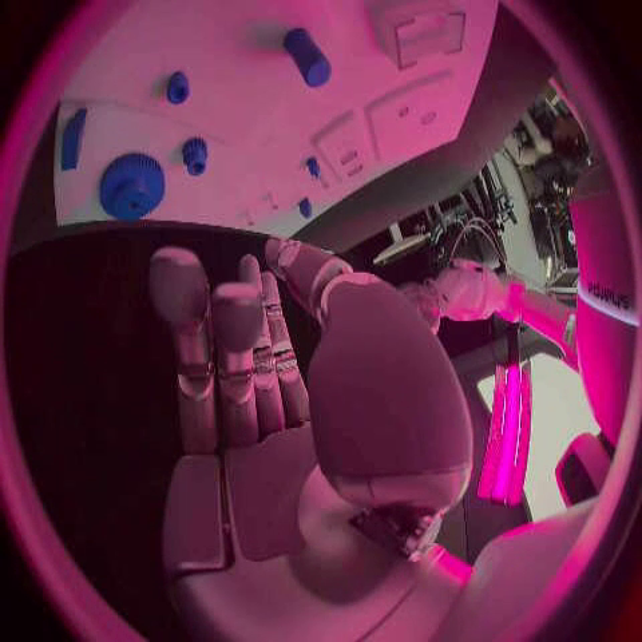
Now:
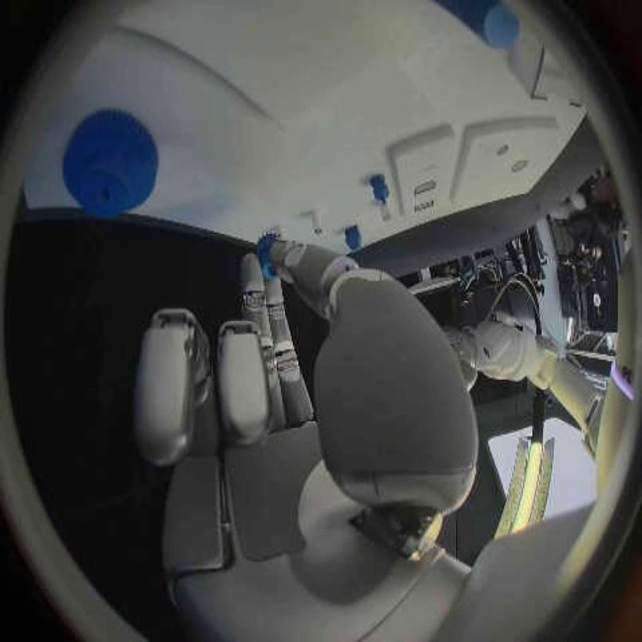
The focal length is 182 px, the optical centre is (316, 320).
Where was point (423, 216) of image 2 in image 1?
[357, 179]
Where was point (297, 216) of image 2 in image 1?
[260, 199]
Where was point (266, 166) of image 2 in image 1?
[232, 171]
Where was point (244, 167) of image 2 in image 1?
[217, 175]
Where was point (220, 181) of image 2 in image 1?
[202, 186]
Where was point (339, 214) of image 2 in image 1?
[288, 191]
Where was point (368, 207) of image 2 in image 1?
[311, 183]
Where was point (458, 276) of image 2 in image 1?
[428, 232]
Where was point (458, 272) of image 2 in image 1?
[428, 228]
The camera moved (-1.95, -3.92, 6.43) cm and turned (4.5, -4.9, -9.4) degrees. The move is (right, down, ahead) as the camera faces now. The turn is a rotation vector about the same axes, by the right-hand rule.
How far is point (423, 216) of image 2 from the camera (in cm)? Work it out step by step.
Match in image 1: (357, 179)
Lens distortion: too large to triangulate
Depth by eye ≈ 20.5 cm
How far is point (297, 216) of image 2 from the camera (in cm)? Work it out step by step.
Match in image 1: (260, 199)
Lens distortion: too large to triangulate
Depth by eye ≈ 17.1 cm
